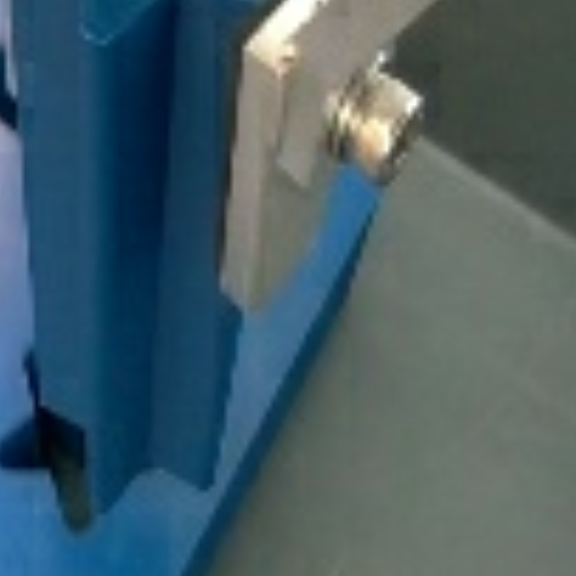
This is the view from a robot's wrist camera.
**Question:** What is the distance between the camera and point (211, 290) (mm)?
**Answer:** 145 millimeters

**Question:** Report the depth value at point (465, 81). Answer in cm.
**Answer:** 35.8 centimeters

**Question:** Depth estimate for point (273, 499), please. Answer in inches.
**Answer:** 11.8 inches

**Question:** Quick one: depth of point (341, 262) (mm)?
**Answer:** 290 millimeters

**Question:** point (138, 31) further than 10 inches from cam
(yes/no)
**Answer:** No

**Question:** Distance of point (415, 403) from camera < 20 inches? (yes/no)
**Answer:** Yes

